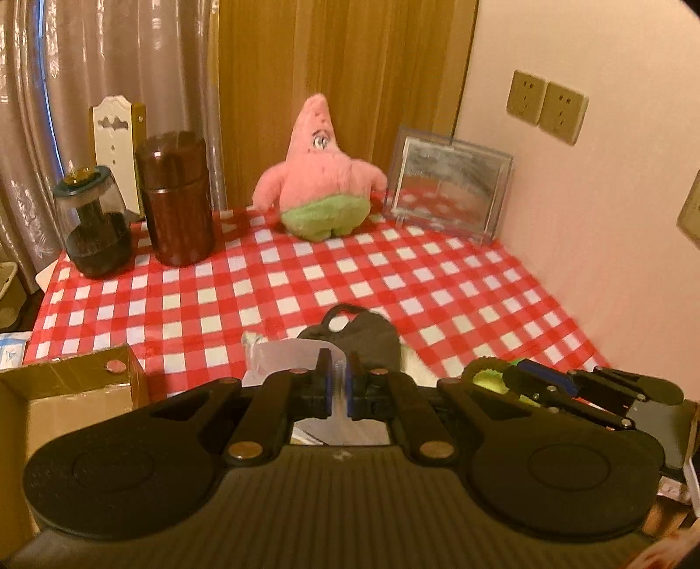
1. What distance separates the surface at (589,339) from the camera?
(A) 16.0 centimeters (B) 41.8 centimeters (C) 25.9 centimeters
B
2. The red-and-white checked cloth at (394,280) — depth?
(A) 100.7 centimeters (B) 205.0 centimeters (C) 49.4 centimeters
C
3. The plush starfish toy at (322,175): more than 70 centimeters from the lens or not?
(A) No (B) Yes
A
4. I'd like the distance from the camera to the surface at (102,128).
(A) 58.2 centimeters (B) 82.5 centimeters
B
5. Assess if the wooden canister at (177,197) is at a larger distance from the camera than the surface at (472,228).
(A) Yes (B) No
B
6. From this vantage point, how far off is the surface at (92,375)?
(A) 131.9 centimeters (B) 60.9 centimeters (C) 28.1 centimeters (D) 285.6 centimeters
C
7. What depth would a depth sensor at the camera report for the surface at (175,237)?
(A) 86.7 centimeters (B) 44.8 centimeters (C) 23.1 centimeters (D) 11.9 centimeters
B
